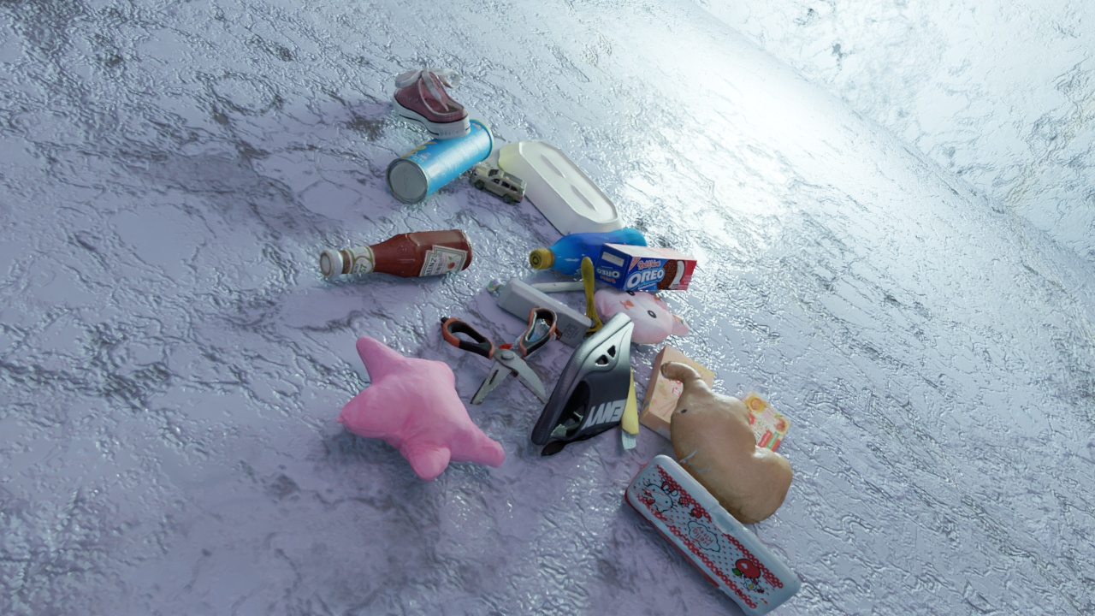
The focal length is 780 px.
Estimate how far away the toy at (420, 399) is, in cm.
81.7
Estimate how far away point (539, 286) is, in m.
1.115
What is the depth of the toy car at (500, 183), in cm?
125.3
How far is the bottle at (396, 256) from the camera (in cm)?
99.6
